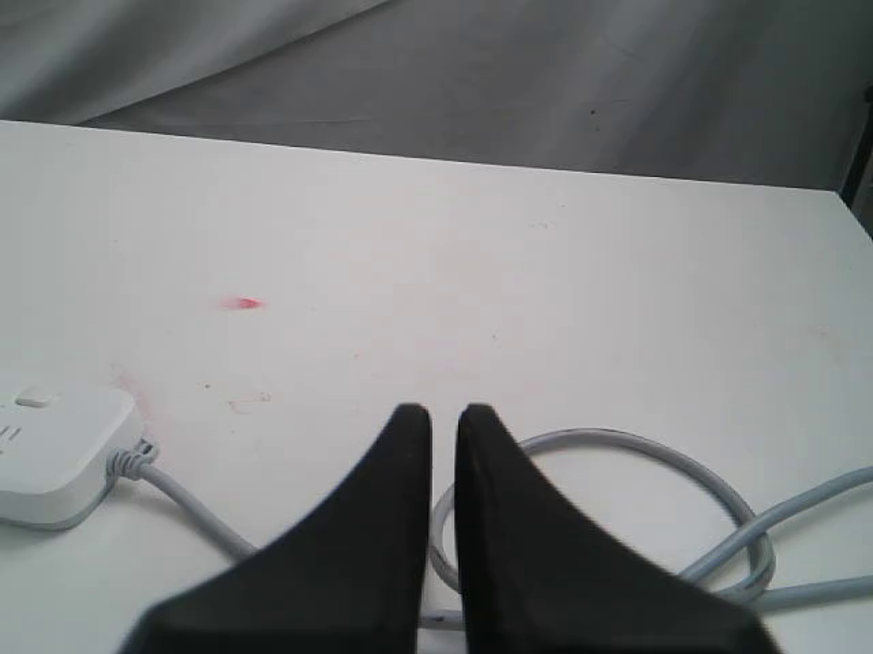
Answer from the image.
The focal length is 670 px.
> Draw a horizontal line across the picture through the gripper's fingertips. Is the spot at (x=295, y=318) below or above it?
Above
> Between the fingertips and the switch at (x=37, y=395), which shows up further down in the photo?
The fingertips
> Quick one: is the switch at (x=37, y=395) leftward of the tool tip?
Yes
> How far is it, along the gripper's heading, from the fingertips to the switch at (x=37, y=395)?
Approximately 0.203 m
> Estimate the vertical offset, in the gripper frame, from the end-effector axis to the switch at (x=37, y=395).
Down 0.090 m
